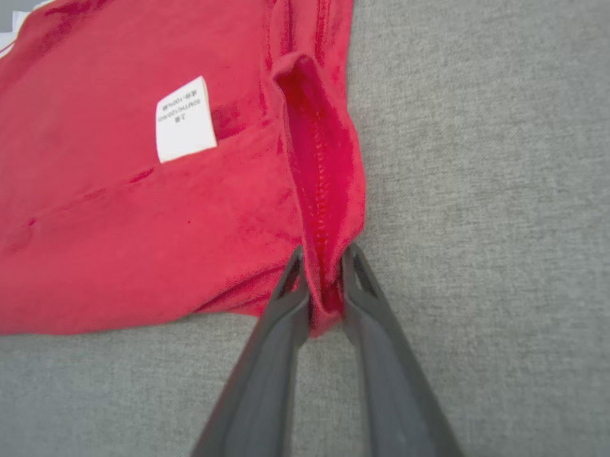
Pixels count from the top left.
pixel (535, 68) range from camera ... 107mm
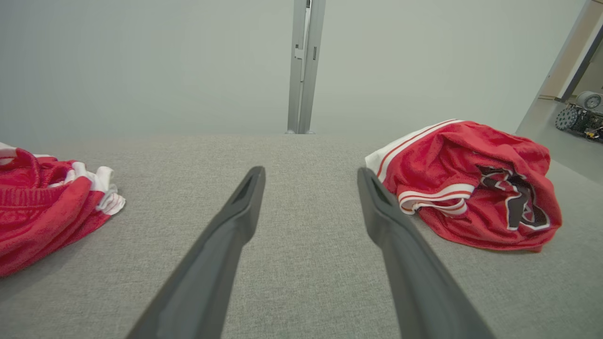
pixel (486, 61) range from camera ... 793mm
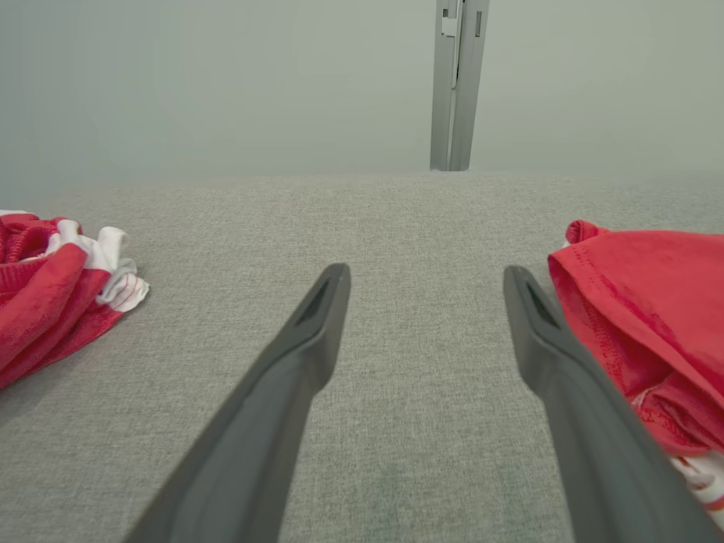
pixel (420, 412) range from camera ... 180mm
